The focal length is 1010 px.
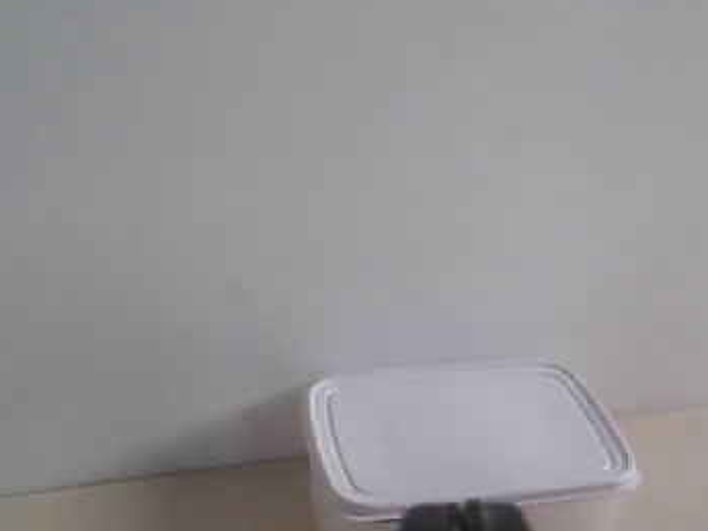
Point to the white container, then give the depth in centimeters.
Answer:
(466,445), 59.5 centimeters

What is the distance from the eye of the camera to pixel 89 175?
0.542 meters

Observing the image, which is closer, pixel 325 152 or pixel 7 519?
pixel 325 152

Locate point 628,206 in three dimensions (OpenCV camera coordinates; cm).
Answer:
(17.4, -3.8, 62.9)

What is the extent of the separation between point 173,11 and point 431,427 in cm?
27.8

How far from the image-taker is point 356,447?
1.932ft

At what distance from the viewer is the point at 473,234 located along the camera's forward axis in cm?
61.3

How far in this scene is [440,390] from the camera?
64.5 centimetres

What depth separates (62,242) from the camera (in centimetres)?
55.8

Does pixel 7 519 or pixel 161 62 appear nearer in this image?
pixel 161 62

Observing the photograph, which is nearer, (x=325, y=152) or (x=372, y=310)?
(x=325, y=152)

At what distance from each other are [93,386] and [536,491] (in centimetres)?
26.6

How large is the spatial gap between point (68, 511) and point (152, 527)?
5.3cm

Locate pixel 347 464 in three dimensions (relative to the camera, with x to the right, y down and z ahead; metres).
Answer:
(-0.004, 0.114, 0.575)

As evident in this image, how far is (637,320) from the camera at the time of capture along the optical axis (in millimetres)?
680

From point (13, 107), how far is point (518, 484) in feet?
1.080

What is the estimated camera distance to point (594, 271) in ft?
2.131

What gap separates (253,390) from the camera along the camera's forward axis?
25.07 inches
